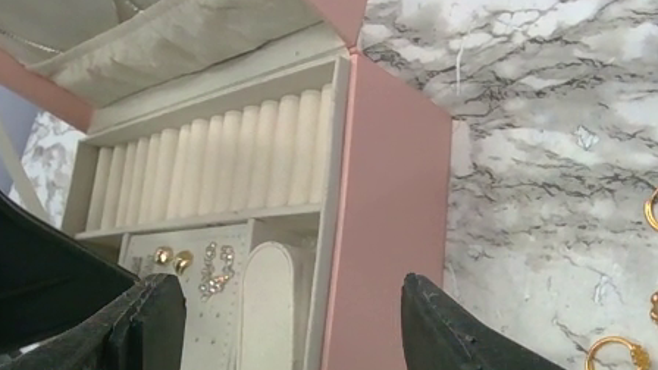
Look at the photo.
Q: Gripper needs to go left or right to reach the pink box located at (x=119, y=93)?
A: left
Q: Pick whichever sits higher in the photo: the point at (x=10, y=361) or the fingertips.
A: the fingertips
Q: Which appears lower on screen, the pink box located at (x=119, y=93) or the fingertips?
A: the fingertips
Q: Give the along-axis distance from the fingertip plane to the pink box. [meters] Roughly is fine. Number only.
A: 0.22
